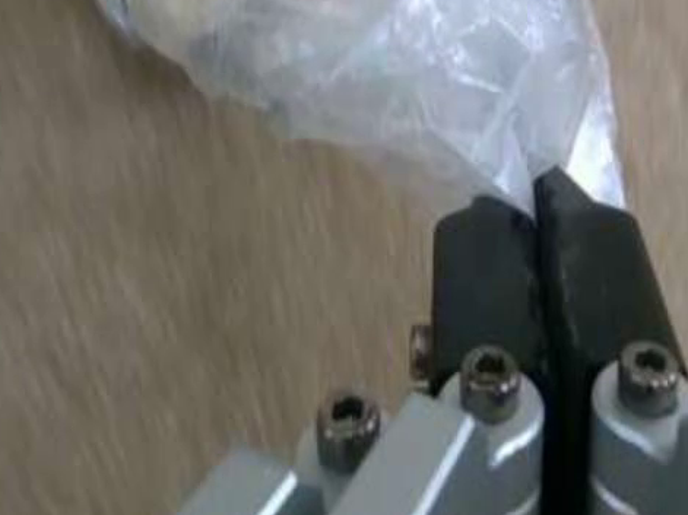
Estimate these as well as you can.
Report the depth value at the spot at (x=35, y=197). Measure in mm.
=> Close to 237 millimetres.
Depth reading at the spot at (x=161, y=474)? Measure in mm.
=> 220 millimetres, roughly.
From the spot at (x=265, y=283), how far is the spot at (x=161, y=474)? Measure in mm.
=> The distance is about 57 millimetres.
Now find how far the spot at (x=387, y=305) is from the spot at (x=35, y=197). Measure in mm.
=> Looks like 117 millimetres.
Looking at this photo, what's the depth of the spot at (x=265, y=283)? Measure in mm.
=> I'd say 252 millimetres.
Checking: how far is the spot at (x=159, y=293) from my camera right now? Measure in mm.
=> Approximately 240 millimetres.
What's the camera's distance to the spot at (x=186, y=286)? Measure in mm.
=> 243 millimetres or so.
